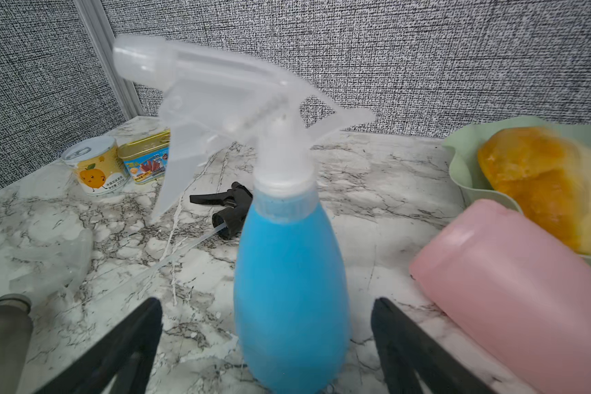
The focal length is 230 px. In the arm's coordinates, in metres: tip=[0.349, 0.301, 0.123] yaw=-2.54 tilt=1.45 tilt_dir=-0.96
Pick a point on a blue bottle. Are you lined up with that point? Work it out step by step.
Blue bottle: pixel (291, 285)
Going straight down, the gripper lands at: (282, 370)
Gap right in the image ≈ 0.009 m
Gap up in the image ≈ 0.015 m
Image right, in the arm's axes = (cos(yaw), sin(yaw)) = (cos(-2.54), sin(-2.54)) = (-0.824, -0.566)
Image up, in the arm's axes = (-sin(yaw), cos(yaw)) = (0.566, -0.824)
Move = gap right · image right + gap up · image up = 0.009 · (-0.824, -0.566) + 0.015 · (0.566, -0.824) = (0.001, -0.017) m
Goal = tip + move = (0.349, 0.301) + (0.001, -0.017) = (0.350, 0.284) m
Length of the move = √(0.001² + (-0.017)²) = 0.017 m
Lined up (within 0.02 m)? 0.017 < 0.02, so yes
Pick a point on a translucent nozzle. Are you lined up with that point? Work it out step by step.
Translucent nozzle: pixel (233, 89)
Going straight down, the gripper lands at: (282, 370)
Gap right in the image ≈ -0.005 m
Gap up in the image ≈ 0.039 m
Image right, in the arm's axes = (cos(yaw), sin(yaw)) = (cos(-2.54), sin(-2.54)) = (-0.824, -0.566)
Image up, in the arm's axes = (-sin(yaw), cos(yaw)) = (0.566, -0.824)
Move = gap right · image right + gap up · image up = -0.005 · (-0.824, -0.566) + 0.039 · (0.566, -0.824) = (0.026, -0.029) m
Goal = tip + move = (0.349, 0.301) + (0.026, -0.029) = (0.375, 0.272) m
Length of the move = √(0.026² + (-0.029)²) = 0.039 m
Lined up (within 0.02 m)? 0.039 ≥ 0.02, so no
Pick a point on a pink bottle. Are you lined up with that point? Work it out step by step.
Pink bottle: pixel (517, 285)
Going straight down, the gripper lands at: (282, 370)
Gap right in the image ≈ 0.145 m
Gap up in the image ≈ 0.033 m
Image right, in the arm's axes = (cos(yaw), sin(yaw)) = (cos(-2.54), sin(-2.54)) = (-0.824, -0.566)
Image up, in the arm's axes = (-sin(yaw), cos(yaw)) = (0.566, -0.824)
Move = gap right · image right + gap up · image up = 0.145 · (-0.824, -0.566) + 0.033 · (0.566, -0.824) = (-0.101, -0.109) m
Goal = tip + move = (0.349, 0.301) + (-0.101, -0.109) = (0.248, 0.192) m
Length of the move = √((-0.101)² + (-0.109)²) = 0.149 m
Lined up (within 0.02 m)? 0.149 ≥ 0.02, so no
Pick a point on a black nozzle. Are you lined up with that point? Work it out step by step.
Black nozzle: pixel (229, 203)
Going straight down, the gripper lands at: (282, 370)
Gap right in the image ≈ -0.067 m
Gap up in the image ≈ 0.189 m
Image right, in the arm's axes = (cos(yaw), sin(yaw)) = (cos(-2.54), sin(-2.54)) = (-0.824, -0.566)
Image up, in the arm's axes = (-sin(yaw), cos(yaw)) = (0.566, -0.824)
Move = gap right · image right + gap up · image up = -0.067 · (-0.824, -0.566) + 0.189 · (0.566, -0.824) = (0.162, -0.118) m
Goal = tip + move = (0.349, 0.301) + (0.162, -0.118) = (0.511, 0.183) m
Length of the move = √(0.162² + (-0.118)²) = 0.200 m
Lined up (within 0.02 m)? 0.200 ≥ 0.02, so no
